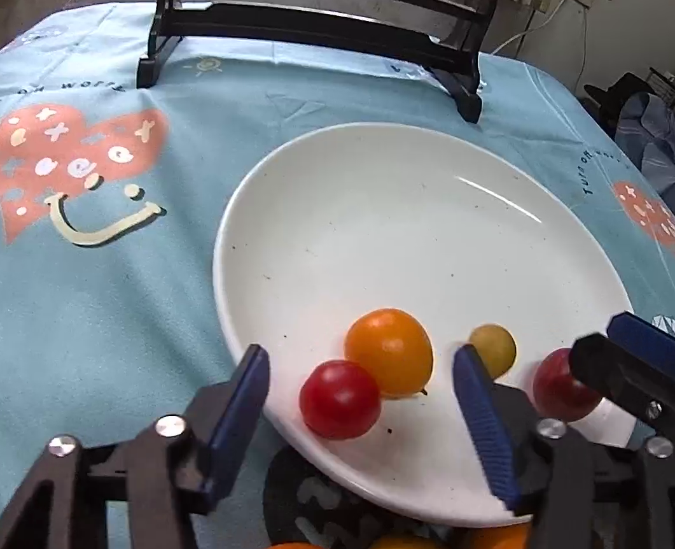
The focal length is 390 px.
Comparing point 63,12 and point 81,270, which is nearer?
point 81,270

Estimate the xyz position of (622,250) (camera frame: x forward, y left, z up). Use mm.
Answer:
(287, -259, 18)

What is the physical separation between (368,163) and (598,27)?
4.198ft

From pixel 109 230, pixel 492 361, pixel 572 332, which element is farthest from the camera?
pixel 572 332

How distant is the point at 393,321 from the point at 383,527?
0.088 metres

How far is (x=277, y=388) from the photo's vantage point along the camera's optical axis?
0.489 ft

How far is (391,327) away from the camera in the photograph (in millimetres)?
159

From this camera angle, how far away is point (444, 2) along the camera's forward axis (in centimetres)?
34.1

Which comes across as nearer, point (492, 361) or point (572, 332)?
point (492, 361)

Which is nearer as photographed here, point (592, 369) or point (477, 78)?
point (592, 369)

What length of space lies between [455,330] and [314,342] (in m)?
0.079

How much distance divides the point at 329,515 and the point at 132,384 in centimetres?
10.1

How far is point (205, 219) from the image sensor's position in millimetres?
218

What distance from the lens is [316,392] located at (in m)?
0.139

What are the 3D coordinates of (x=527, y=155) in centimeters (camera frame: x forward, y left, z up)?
(35.9, -19.7, 12.3)

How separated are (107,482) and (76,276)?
147 mm

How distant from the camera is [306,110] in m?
0.309

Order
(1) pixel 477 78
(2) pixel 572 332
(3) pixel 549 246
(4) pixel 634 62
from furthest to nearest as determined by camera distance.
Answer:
(4) pixel 634 62 > (1) pixel 477 78 > (3) pixel 549 246 > (2) pixel 572 332

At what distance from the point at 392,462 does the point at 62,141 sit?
291mm

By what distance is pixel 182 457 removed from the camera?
7.0 cm

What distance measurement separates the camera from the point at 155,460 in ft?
0.214

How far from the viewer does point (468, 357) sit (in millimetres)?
109

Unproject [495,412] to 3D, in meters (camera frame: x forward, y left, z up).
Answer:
(0.083, -0.037, -0.033)
